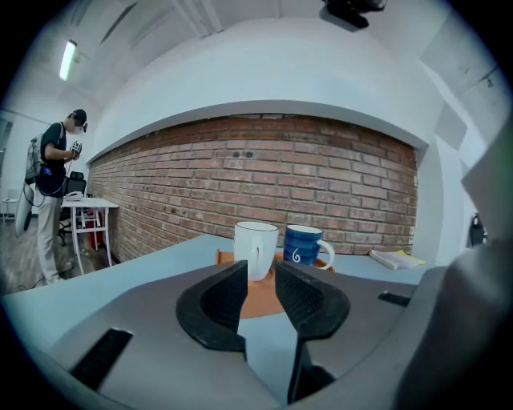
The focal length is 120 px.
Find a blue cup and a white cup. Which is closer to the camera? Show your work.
Blue cup: at (303, 243), depth ≈ 20.2 cm
White cup: at (255, 239), depth ≈ 16.3 cm
Depths: 16.3 < 20.2
Closer to the camera: white cup
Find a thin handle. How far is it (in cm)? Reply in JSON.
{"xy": [323, 243], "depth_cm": 19.4}
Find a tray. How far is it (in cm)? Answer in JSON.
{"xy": [262, 302], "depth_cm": 16.8}
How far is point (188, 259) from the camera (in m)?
0.33
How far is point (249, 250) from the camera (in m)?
0.16
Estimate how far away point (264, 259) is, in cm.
16.6
